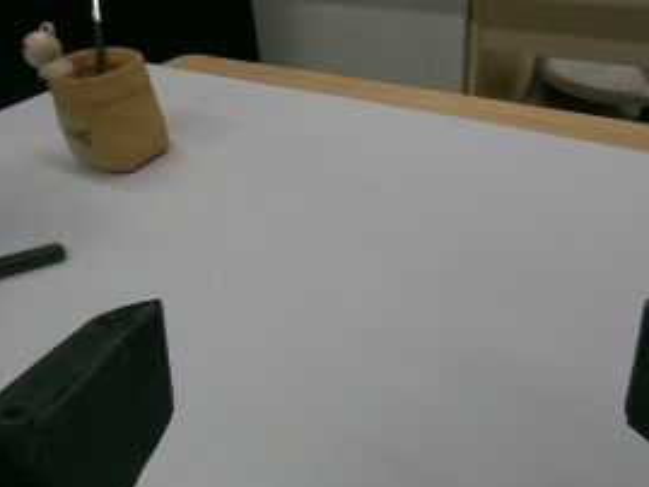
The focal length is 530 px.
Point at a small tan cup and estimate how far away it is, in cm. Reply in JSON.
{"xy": [104, 102], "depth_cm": 38.6}
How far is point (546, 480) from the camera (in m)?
0.202
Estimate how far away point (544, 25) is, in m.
1.338
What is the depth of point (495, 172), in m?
0.379
